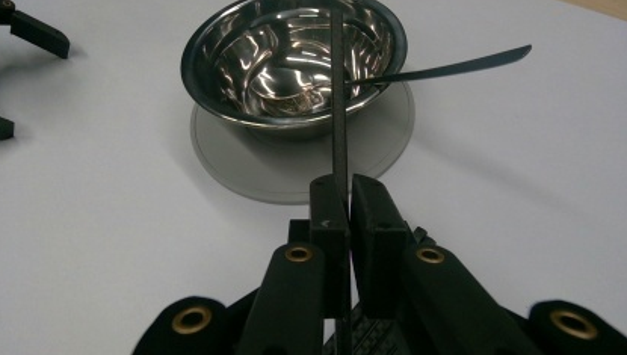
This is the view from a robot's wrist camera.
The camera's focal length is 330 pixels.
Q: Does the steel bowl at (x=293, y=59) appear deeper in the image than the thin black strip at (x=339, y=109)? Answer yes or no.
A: Yes.
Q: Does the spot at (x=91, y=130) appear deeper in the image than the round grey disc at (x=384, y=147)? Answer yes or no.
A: Yes.
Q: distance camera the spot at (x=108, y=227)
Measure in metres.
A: Around 0.199m.
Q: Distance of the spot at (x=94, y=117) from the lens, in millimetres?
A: Around 254mm.
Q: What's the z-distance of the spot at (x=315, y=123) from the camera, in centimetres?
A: Around 16.7cm.
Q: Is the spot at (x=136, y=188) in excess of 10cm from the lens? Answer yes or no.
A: Yes.
